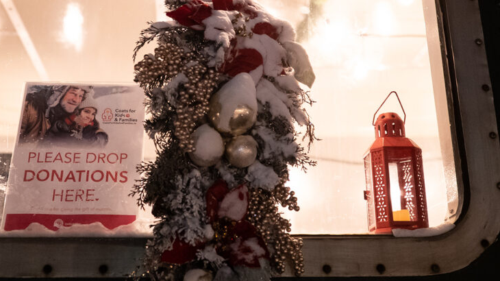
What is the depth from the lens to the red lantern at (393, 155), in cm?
116.2
